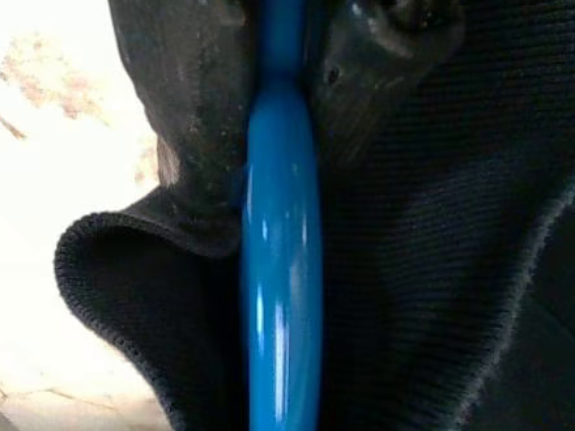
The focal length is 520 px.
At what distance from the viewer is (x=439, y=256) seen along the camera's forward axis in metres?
0.081

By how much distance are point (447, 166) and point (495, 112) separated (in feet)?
0.036

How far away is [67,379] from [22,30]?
772 millimetres

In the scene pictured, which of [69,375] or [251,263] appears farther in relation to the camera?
[69,375]

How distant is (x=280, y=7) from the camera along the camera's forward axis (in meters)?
0.062

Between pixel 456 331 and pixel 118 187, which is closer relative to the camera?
pixel 456 331

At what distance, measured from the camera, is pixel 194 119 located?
0.065 meters

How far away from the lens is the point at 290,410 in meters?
0.067

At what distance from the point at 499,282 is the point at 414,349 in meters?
0.015

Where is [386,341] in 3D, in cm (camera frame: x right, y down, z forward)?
(1.5, 1.9, 7.9)

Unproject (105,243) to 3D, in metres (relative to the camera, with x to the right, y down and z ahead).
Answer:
(-0.030, 0.004, 0.083)

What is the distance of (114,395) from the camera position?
3.866 feet

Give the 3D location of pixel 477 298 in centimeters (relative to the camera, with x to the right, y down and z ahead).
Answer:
(2.6, 1.2, 7.4)

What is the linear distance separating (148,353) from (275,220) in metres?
0.030

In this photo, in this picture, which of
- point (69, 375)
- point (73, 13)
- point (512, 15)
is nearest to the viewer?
point (512, 15)

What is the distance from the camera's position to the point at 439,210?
84 mm

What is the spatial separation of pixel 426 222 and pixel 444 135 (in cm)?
1.4

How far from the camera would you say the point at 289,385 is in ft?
0.218

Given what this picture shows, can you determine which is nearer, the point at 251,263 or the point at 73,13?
the point at 251,263

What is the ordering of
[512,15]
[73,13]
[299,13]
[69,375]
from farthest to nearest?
[69,375] → [73,13] → [512,15] → [299,13]

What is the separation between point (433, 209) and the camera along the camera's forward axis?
0.085 m

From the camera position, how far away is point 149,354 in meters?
0.075
